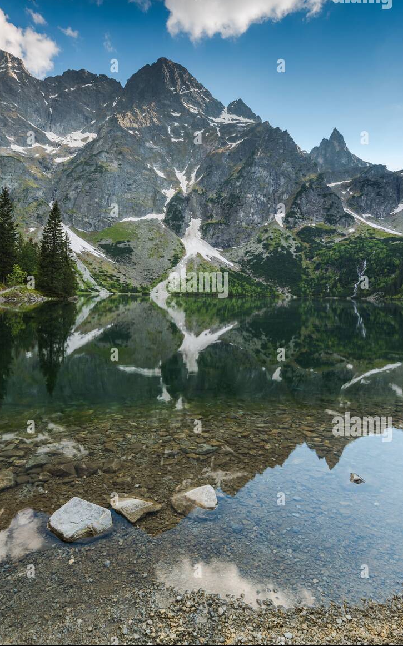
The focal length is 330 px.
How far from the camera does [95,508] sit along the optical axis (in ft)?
36.4

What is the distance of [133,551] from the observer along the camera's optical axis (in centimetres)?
990

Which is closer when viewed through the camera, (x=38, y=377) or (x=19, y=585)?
(x=19, y=585)

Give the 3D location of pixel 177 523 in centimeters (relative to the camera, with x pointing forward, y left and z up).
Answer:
(1126, 80, -670)

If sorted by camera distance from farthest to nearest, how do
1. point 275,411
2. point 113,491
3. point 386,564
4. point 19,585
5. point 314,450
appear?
point 275,411 → point 314,450 → point 113,491 → point 386,564 → point 19,585

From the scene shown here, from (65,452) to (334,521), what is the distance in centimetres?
1175

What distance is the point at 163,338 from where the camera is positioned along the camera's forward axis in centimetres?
5600

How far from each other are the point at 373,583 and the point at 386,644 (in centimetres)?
188

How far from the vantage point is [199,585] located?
879 centimetres

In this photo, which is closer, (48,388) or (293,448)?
(293,448)

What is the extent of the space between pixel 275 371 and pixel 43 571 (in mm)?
29160

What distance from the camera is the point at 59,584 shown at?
854cm

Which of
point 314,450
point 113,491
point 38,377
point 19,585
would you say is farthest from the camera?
point 38,377

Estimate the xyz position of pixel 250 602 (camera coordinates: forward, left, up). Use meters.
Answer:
(8.35, -1.20, -6.85)

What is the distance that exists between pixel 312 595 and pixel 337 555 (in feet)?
6.26

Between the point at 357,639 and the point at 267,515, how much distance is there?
4.55 meters

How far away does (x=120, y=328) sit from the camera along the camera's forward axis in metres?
64.2

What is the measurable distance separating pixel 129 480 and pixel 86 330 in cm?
4635

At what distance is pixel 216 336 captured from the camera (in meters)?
60.5

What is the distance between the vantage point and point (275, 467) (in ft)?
51.3

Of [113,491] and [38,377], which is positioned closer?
[113,491]

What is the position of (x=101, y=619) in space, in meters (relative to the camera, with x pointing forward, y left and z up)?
(7.63, 2.24, -6.66)

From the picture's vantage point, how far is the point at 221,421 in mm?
21033
